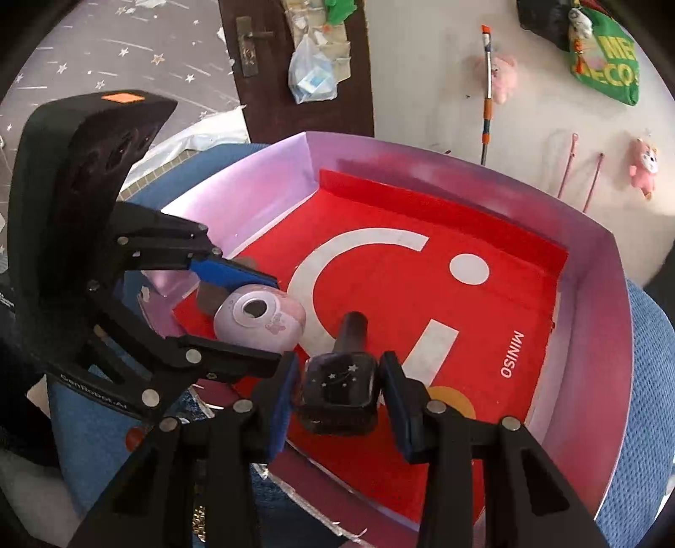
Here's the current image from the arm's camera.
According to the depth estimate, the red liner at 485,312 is 15.6 cm from the camera.
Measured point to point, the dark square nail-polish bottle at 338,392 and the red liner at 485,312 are 11.9 cm apart.
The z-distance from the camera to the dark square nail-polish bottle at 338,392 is 9.9 cm.
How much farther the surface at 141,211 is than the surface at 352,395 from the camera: 3.2 cm.
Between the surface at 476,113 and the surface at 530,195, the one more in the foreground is the surface at 530,195.
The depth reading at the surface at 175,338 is 9.7 cm.
